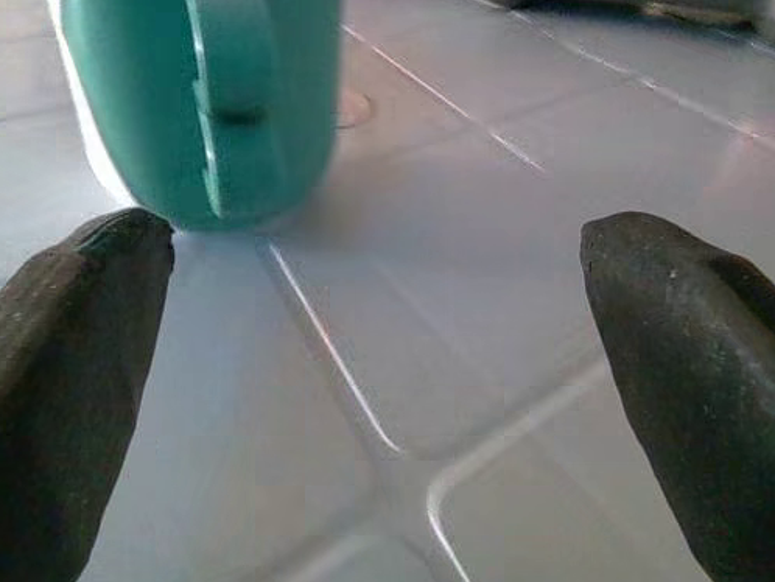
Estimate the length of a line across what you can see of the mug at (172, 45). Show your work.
Physical size: about 6.7 cm
Edges: (60, 40), (340, 54)
Apparent size = sqrt((340 - 60)^2 + (54 - 40)^2) = 280 px
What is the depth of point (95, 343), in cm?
7.0
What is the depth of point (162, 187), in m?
0.16
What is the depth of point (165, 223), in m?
0.10
